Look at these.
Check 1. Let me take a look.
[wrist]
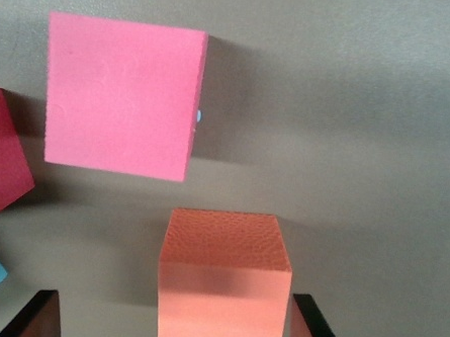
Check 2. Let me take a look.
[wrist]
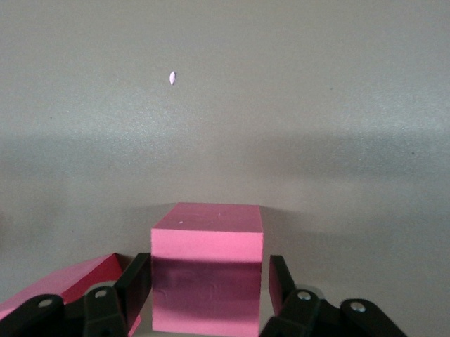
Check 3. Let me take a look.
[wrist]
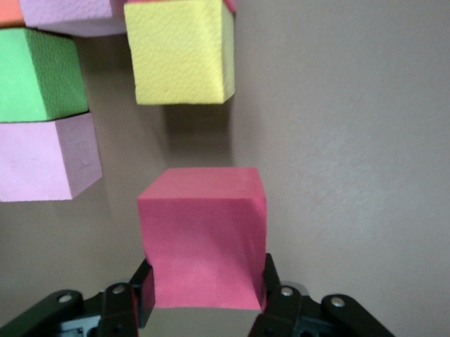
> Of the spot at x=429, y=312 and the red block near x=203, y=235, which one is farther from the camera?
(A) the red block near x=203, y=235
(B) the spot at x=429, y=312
(B) the spot at x=429, y=312
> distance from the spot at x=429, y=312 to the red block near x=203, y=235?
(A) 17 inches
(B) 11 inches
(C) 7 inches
(B) 11 inches
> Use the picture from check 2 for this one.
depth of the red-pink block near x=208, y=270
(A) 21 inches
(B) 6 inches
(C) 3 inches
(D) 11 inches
(B) 6 inches
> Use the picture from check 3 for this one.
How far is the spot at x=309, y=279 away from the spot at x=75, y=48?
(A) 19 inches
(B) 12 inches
(B) 12 inches
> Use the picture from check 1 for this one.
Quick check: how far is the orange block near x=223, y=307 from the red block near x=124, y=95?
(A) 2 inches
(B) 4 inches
(B) 4 inches
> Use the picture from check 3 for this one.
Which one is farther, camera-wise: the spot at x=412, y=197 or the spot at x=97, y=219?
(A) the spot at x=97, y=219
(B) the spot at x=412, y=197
(A) the spot at x=97, y=219
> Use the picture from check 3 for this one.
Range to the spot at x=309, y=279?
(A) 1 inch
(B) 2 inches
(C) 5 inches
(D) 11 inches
(D) 11 inches
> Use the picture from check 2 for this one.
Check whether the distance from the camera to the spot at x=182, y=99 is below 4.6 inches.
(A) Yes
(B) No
(B) No
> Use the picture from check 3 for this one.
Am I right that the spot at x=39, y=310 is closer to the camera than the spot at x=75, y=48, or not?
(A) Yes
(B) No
(A) Yes
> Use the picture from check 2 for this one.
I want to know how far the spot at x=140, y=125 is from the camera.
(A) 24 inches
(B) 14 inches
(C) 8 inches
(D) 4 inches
(C) 8 inches
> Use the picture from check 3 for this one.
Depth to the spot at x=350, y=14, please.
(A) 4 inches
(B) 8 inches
(B) 8 inches
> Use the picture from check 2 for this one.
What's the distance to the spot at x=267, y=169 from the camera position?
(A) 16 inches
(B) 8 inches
(B) 8 inches
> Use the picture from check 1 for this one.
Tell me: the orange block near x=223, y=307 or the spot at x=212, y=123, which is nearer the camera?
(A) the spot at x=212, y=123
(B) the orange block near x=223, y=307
(B) the orange block near x=223, y=307
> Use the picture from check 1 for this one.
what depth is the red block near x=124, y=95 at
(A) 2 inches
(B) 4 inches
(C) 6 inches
(C) 6 inches
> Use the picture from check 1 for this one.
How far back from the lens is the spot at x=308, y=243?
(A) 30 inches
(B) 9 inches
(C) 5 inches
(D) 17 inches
(B) 9 inches
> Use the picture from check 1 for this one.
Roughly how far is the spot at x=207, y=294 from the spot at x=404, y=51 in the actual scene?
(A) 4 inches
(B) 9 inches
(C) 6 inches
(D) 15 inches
(C) 6 inches
